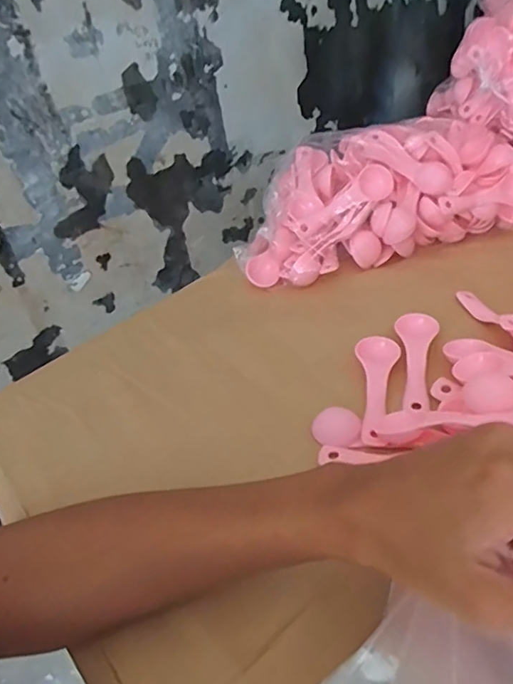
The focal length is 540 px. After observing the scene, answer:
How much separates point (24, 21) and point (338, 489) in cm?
87.3

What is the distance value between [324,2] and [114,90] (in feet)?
1.722

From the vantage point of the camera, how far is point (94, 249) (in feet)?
3.364

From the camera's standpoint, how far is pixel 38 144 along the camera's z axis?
2.915ft

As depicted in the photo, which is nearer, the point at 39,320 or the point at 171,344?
the point at 171,344

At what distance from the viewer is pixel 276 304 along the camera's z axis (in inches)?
21.38

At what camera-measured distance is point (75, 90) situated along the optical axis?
2.913 ft

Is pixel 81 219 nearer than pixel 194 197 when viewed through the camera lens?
Yes

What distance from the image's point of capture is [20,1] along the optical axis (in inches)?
31.15

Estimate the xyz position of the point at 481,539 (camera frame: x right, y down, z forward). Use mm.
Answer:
(86, 75, 206)

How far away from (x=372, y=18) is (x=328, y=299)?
3.298ft

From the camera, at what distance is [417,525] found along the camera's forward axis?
224 millimetres

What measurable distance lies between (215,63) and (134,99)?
0.188 meters

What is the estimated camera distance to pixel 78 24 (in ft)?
2.783

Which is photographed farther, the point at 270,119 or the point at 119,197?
the point at 270,119

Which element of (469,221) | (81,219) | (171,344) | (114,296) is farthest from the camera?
(114,296)

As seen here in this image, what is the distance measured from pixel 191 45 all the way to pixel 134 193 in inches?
11.60

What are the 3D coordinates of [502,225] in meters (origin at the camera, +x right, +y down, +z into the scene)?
(0.268, -0.127, 0.572)

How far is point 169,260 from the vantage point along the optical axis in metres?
1.131

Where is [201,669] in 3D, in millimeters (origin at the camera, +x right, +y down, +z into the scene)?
(-28, 166, 282)

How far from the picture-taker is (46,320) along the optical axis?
102.8 centimetres

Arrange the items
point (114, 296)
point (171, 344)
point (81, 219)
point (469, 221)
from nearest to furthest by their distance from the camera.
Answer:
point (171, 344) → point (469, 221) → point (81, 219) → point (114, 296)

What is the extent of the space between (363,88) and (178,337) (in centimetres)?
102.3
